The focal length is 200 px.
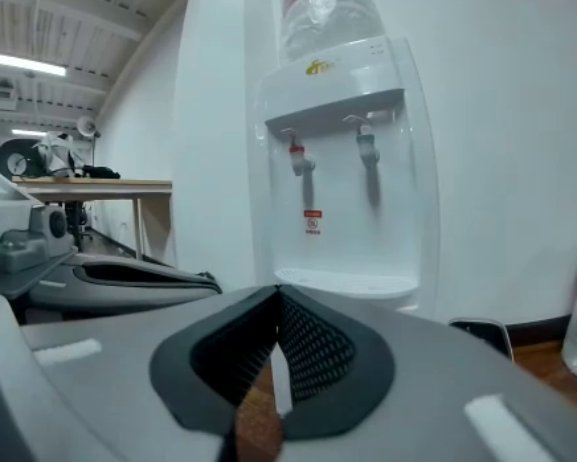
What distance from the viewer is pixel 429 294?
0.244 m

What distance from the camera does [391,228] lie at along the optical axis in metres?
0.274

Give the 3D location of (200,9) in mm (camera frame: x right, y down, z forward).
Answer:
(-476, -1132, 591)

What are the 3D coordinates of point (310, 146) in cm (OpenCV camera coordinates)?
(3.7, -14.1, 31.1)

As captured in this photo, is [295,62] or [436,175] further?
[295,62]

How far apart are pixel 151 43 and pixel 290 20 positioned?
7.346ft

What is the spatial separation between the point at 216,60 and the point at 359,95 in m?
0.705

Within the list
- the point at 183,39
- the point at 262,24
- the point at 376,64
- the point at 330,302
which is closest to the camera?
the point at 330,302

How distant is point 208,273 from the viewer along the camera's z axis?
73.3 centimetres

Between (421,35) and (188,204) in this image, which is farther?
(188,204)

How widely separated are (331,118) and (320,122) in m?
0.019

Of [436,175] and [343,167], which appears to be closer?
[436,175]

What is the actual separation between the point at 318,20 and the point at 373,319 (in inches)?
19.38

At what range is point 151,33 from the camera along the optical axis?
119.1cm

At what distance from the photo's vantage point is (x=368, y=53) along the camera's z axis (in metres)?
0.207

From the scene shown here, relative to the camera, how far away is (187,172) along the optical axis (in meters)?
0.737

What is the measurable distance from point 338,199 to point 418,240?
0.133 metres

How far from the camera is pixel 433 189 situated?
221 mm

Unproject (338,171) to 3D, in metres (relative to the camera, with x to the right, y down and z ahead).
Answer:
(0.079, -0.092, 0.299)

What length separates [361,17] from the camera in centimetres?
24.2

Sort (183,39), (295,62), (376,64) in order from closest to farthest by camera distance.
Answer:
(376,64), (295,62), (183,39)

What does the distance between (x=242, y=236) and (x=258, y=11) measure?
84.5 centimetres

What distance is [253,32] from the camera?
484mm
